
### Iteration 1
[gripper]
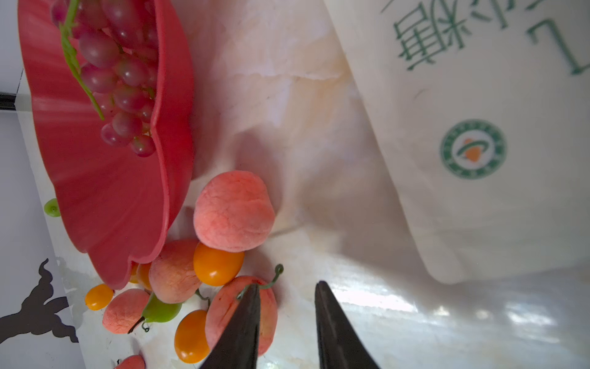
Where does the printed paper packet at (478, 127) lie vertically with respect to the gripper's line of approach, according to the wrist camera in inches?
2.8in up.

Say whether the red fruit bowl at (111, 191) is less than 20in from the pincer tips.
Yes.


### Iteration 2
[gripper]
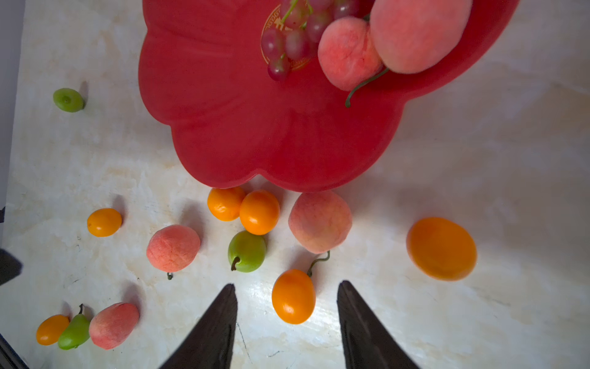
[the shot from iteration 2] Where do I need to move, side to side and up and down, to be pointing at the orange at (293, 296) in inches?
0.2in to the right; 1.9in down.

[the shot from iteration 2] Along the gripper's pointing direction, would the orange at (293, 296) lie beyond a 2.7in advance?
No.

